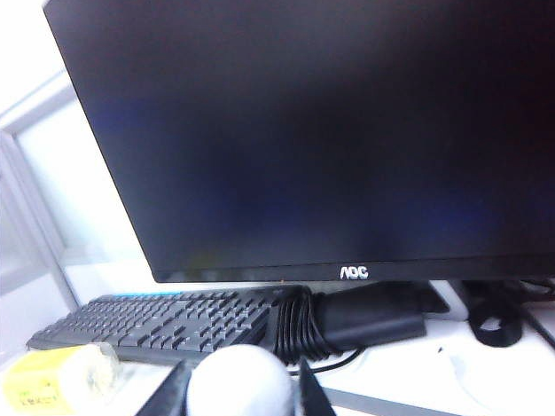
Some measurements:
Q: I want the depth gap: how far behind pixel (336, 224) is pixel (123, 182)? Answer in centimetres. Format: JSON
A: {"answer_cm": 14.1}
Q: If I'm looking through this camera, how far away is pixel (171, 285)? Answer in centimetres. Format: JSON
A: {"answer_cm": 62.5}
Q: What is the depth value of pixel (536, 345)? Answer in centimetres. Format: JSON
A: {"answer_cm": 29.5}
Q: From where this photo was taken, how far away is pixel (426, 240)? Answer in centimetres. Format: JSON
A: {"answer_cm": 26.2}
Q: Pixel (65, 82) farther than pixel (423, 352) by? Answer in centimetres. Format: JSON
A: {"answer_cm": 26.1}
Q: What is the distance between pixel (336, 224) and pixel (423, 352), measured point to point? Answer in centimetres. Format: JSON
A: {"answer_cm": 13.5}
